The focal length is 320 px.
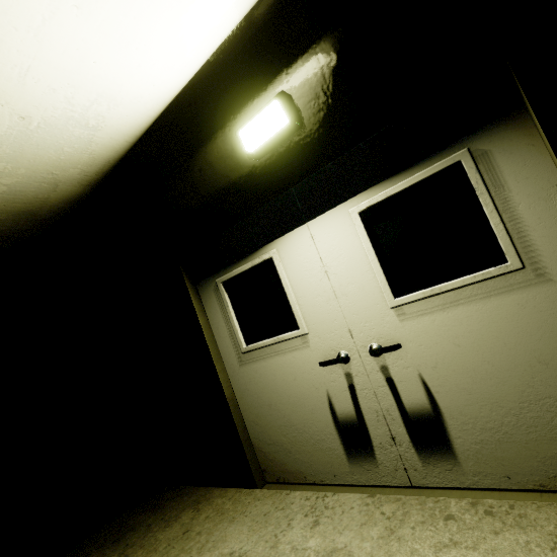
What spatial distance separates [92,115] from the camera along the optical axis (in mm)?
2472

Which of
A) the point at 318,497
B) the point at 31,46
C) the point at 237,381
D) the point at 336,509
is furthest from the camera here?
the point at 237,381

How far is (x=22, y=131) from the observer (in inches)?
92.9

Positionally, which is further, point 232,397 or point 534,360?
point 232,397

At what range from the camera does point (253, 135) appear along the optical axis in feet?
8.08

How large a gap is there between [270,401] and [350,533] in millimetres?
1193

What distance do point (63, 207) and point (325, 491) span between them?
12.9 feet

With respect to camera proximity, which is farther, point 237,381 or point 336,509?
point 237,381

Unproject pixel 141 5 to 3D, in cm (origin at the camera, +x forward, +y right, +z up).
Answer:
(183, -79, 158)

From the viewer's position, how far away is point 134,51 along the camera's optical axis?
2.09m

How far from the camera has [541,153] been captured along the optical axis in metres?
1.80

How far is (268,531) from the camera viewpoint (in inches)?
100

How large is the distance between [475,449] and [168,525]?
288 centimetres

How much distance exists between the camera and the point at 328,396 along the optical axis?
2762 millimetres

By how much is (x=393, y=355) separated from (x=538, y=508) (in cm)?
110

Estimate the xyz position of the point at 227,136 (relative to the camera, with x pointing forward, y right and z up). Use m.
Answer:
(2.84, -0.45, 1.26)

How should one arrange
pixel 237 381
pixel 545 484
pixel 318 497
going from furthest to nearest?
pixel 237 381, pixel 318 497, pixel 545 484

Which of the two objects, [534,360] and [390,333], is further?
[390,333]

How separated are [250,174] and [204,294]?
138cm

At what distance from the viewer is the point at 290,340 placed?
9.53ft

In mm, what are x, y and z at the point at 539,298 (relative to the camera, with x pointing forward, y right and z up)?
(1896, 1494, -112)

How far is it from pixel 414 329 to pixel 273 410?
1580mm

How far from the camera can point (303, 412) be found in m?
2.93
